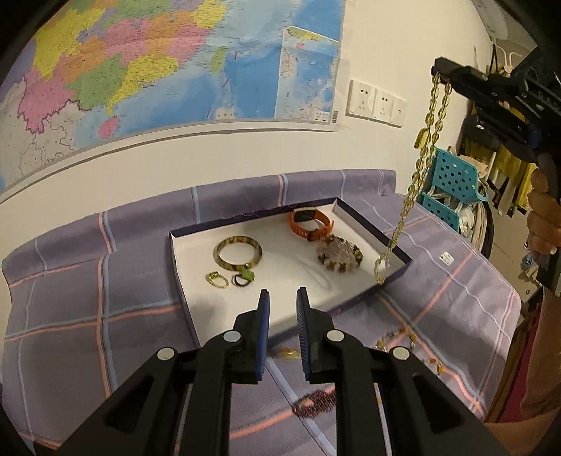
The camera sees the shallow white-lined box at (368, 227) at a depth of 13.4 inches.
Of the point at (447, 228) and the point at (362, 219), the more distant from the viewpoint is the point at (447, 228).
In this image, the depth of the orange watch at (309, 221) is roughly 14.5 inches.
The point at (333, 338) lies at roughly 2.9 inches from the camera.
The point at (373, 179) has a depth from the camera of 21.4 inches.
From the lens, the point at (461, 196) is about 25.2 inches away.
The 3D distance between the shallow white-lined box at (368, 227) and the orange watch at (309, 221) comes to 4.1 inches.
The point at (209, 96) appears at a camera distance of 10.3 inches.
